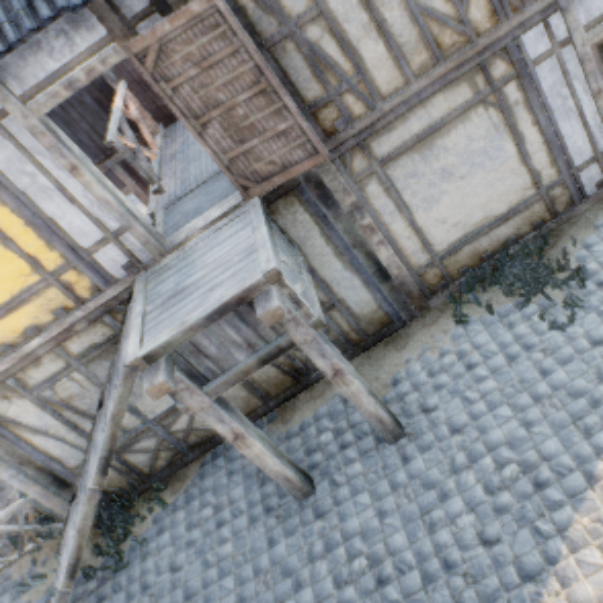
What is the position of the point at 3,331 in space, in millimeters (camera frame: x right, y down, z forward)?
(-3666, 345, 8835)

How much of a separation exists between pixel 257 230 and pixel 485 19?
12.1 feet

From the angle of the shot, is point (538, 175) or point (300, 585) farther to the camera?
point (538, 175)

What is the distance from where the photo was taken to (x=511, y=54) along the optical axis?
7.68 m

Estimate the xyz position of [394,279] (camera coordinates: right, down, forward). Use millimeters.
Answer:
(1378, -321, 9302)

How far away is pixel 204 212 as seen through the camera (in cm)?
910

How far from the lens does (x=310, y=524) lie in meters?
8.31

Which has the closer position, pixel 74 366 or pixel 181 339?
pixel 181 339

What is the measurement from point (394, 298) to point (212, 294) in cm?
323

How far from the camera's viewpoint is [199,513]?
9639 mm

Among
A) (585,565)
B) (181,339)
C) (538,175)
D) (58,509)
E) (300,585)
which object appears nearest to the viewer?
(585,565)

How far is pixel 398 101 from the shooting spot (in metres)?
7.81

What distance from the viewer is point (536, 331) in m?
8.16

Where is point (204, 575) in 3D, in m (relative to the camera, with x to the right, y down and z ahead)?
(-1.18, 3.48, 8.82)

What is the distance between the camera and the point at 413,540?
7.29 meters

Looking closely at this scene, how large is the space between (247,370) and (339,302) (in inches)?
92.8

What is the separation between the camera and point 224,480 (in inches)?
386

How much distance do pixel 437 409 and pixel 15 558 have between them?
7473mm

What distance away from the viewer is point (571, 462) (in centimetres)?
673

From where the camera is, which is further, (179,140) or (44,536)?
(179,140)

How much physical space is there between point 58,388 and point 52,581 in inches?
128

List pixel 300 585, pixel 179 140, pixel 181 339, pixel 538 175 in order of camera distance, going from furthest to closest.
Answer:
pixel 179 140 → pixel 538 175 → pixel 300 585 → pixel 181 339

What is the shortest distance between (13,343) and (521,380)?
6.43 meters
